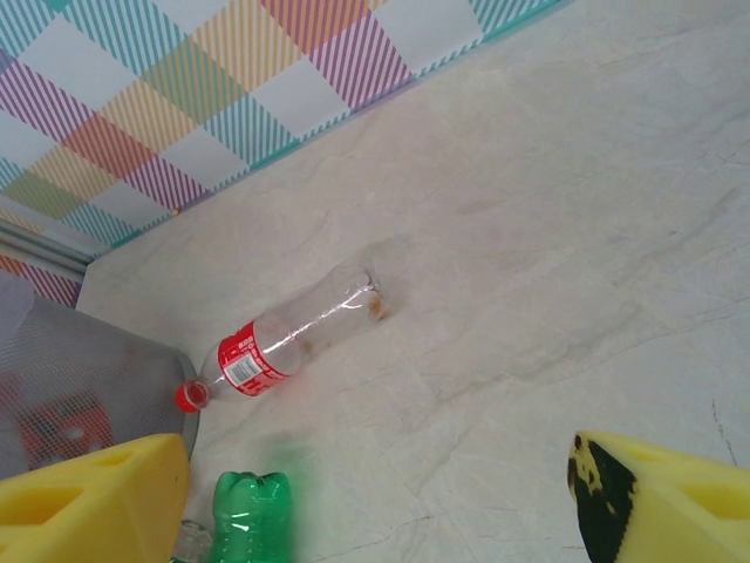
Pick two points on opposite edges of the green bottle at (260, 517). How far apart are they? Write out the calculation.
True span ~ 5.8 cm
Edges: (214, 517), (291, 518)
Span in the image = sqrt((291 - 214)**2 + (518 - 517)**2) = 77 px
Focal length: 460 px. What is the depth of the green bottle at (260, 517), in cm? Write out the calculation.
Distance from the camera = focal length * true span / span in the image = 460 * 5.8 / 77 = 34.6 cm
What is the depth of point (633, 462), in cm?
7.4
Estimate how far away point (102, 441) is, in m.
0.403
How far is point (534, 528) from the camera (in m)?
0.282
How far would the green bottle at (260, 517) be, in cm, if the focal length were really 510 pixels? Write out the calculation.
Distance from the camera = focal length * true span / span in the image = 510 * 5.8 / 77 = 38.4 cm
